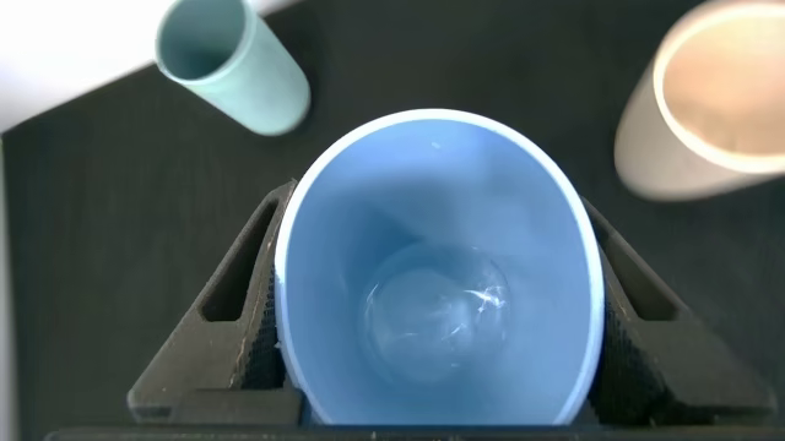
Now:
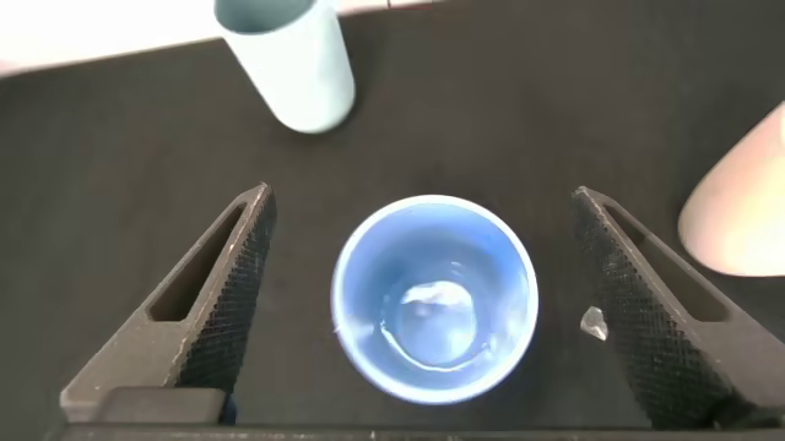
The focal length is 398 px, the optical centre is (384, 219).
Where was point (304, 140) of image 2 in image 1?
[274, 142]
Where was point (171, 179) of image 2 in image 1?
[171, 198]
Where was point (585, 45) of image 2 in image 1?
out of view
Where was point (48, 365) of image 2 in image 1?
[119, 368]
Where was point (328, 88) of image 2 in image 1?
[282, 96]
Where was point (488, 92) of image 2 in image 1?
[432, 62]
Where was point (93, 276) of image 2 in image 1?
[132, 292]
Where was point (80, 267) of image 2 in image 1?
[119, 287]
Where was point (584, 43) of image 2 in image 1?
out of view
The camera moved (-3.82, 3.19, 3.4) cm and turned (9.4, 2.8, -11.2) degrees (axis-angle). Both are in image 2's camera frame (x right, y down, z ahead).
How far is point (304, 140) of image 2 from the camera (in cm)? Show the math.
Match in image 1: (274, 142)
Lens distortion: small
Without the rotation = (274, 142) rotated by (-9.4, -2.8, 11.2) degrees = (266, 186)
Shift in y = 186 - 140 = 46 px
Pixels from centre = 186 - 219 = -33 px
Depth = (focal length * move down - pixels from centre * move ahead) / shift = (398 * 3.19 - (-33) * 3.4) / 46 = (1269.62 - (-112.2)) / 46 = 1381.82 / 46 = 30.0 cm
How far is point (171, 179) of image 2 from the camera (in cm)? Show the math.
Match in image 1: (171, 198)
Lens distortion: small
Without the rotation = (171, 198) rotated by (-9.4, -2.8, 11.2) degrees = (148, 219)
Shift in y = 219 - 179 = 40 px
Pixels from centre = 219 - 219 = 0 px
Depth = (focal length * move down - pixels from centre * move ahead) / shift = (398 * 3.19 - 0 * 3.4) / 40 = (1269.62 - 0) / 40 = 1269.62 / 40 = 31.7 cm
